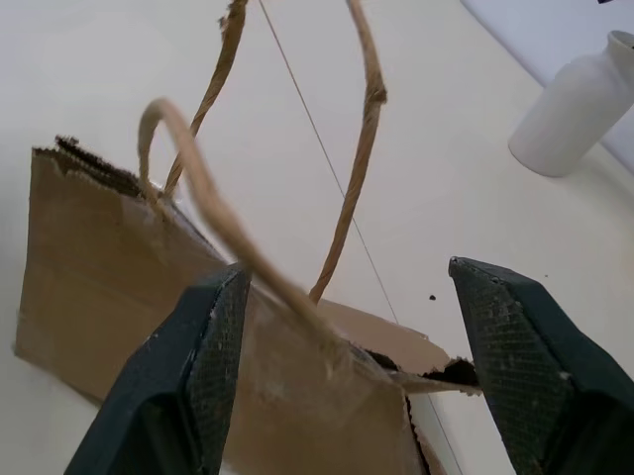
[request] From where the camera sits, does the spot at x=513, y=341 lie nearer than the spot at x=590, y=85? Answer yes or no.
[reply] yes
[request] Quick one: depth of the spot at x=285, y=49?
[reply] About 0.488 m from the camera.
[request] Which is nearer in depth, the spot at x=198, y=301 or the spot at x=544, y=192?
[reply] The spot at x=198, y=301 is nearer the lens.
[request] Determine the distance from the spot at x=590, y=85 to the spot at x=192, y=435.
[reply] Just about 0.482 m.
[request] Work out how far the spot at x=513, y=341 is from the spot at x=285, y=49.
[reply] ~0.491 m
